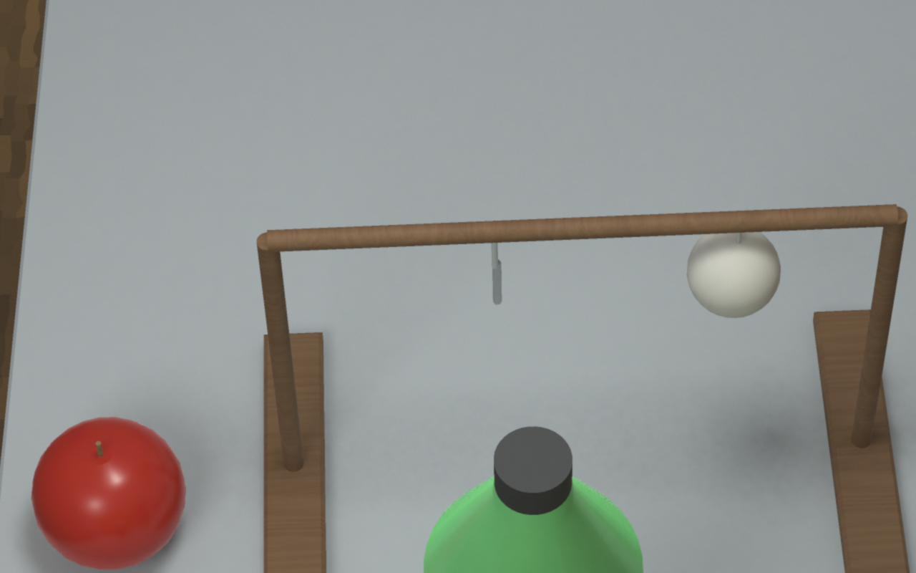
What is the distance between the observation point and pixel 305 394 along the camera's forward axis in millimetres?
1549

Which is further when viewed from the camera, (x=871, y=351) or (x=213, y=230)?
(x=213, y=230)

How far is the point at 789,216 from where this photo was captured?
1.372 m

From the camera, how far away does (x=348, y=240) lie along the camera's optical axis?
1.371 m

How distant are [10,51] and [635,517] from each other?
1.179m

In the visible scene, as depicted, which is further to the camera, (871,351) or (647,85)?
(647,85)

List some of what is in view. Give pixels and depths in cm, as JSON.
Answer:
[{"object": "ball", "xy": [733, 273], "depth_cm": 138.5}]

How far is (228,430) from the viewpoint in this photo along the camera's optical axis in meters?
1.551

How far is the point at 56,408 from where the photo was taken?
61.45 inches

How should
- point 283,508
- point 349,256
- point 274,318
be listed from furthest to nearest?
point 349,256 → point 283,508 → point 274,318

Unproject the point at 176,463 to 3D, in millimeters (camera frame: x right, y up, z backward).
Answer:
(-136, -85, -1484)

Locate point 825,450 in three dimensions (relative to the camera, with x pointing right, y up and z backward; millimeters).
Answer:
(183, -82, -1537)

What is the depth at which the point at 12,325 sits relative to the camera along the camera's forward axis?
2.393m

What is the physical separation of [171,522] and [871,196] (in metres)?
0.420

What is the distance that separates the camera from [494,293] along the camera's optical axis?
1.415m

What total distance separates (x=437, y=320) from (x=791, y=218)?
27.3 cm

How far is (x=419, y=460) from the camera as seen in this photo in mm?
1538

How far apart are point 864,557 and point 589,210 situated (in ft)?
0.840
